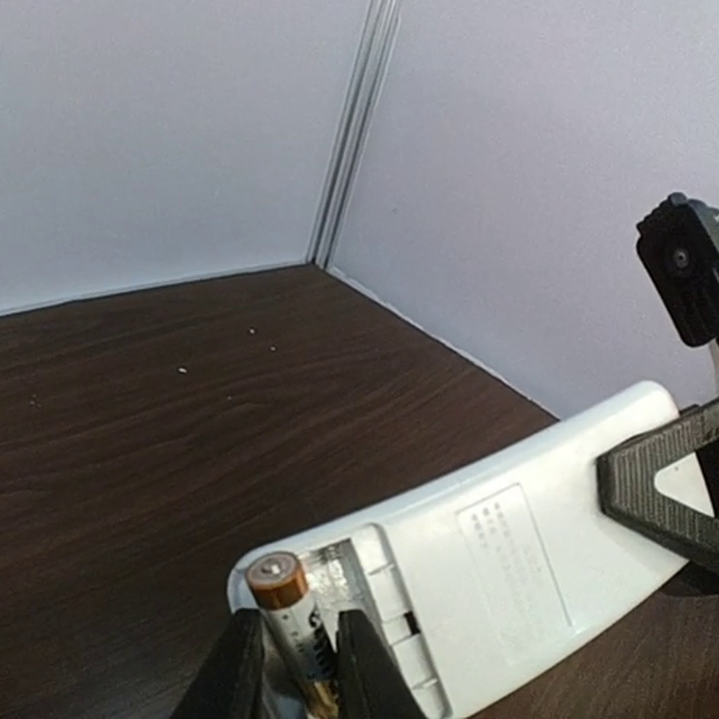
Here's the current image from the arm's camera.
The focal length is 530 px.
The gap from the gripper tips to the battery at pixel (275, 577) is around two centimetres.
